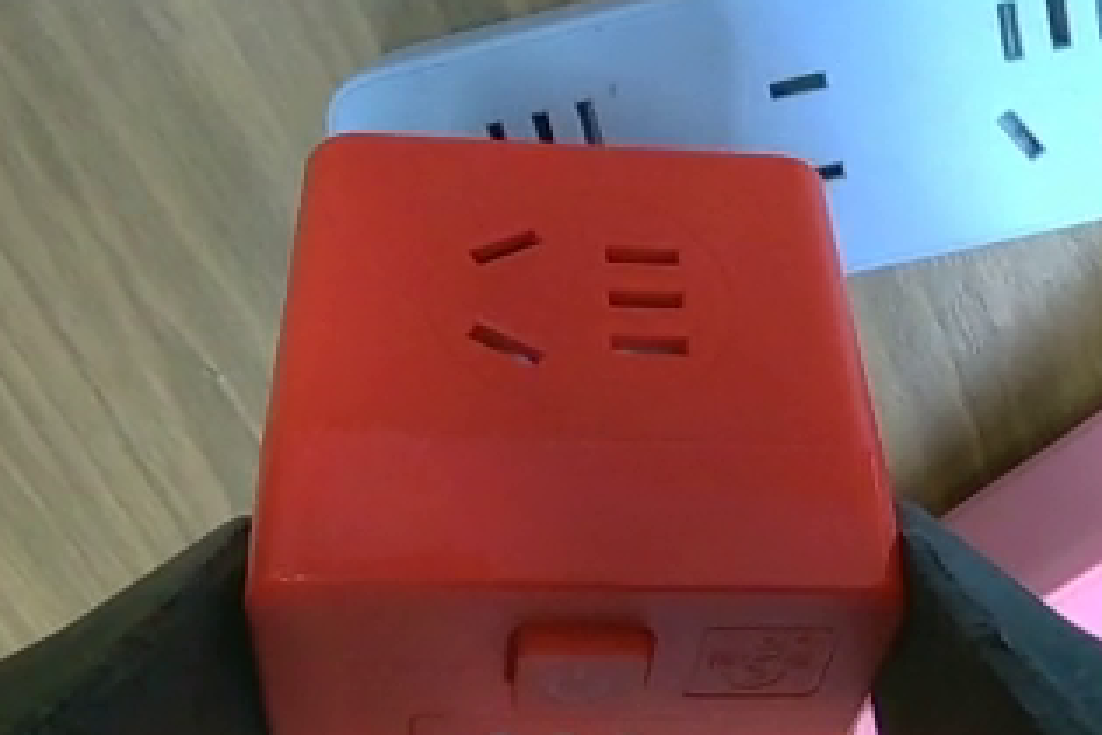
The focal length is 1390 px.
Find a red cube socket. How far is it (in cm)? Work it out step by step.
Location: (578, 582)
Edges: (260, 495), (890, 495)
Apparent span = 890 − 260 = 630 px
True span ≈ 5.7 cm
Depth = focal length × true span ÷ apparent span = 1390 × 5.7 ÷ 630 = 12.6 cm
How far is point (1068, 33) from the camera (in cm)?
18.2
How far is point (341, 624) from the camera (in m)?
0.120
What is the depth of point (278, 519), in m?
0.119
